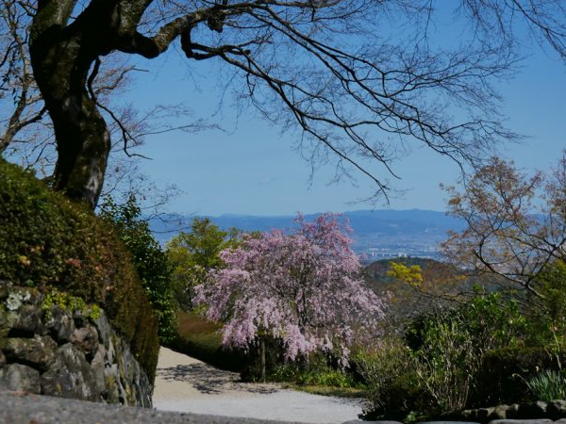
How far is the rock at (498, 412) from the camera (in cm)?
696.1
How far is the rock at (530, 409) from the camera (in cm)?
685.2
